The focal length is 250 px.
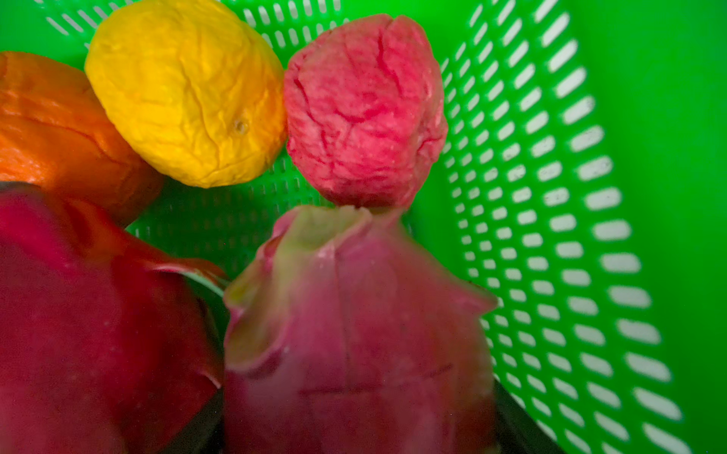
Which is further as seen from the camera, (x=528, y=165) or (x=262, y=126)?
(x=262, y=126)

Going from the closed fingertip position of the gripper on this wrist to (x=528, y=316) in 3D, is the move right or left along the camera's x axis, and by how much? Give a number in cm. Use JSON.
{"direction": "right", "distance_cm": 6.0}

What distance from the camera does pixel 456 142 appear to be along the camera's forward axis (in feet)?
0.384

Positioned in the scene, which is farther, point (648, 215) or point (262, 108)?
point (262, 108)

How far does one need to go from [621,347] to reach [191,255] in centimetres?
17.9

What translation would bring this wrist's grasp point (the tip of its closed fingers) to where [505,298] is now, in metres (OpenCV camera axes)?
(0.057, -0.023, 0.006)

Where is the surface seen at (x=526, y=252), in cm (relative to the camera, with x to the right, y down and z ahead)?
(5.6, 0.9, 8.7)

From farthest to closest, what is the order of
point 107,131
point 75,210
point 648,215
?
1. point 107,131
2. point 75,210
3. point 648,215

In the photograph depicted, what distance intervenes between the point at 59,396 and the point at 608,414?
0.140m

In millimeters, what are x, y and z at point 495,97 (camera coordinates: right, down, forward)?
(47, -42, 91)

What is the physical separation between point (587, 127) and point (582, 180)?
0.49 inches

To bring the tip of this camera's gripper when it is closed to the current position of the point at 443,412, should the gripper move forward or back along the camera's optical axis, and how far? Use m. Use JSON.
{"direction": "back", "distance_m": 0.037}

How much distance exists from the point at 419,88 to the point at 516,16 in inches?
1.38

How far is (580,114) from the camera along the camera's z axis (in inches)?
2.55

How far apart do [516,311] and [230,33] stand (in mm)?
140

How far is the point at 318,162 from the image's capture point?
0.092 m

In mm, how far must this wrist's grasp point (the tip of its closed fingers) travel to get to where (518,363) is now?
61

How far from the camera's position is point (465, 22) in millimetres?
99

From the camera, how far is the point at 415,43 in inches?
3.26

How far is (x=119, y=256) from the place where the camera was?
0.270 ft

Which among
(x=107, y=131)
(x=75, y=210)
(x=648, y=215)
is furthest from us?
(x=107, y=131)

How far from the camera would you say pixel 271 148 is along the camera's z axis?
0.110 meters

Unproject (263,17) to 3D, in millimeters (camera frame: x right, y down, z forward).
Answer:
(-49, -95, 125)

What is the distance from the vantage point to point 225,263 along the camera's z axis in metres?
0.141

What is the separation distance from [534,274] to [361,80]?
82 millimetres

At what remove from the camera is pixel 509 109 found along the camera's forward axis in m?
0.086
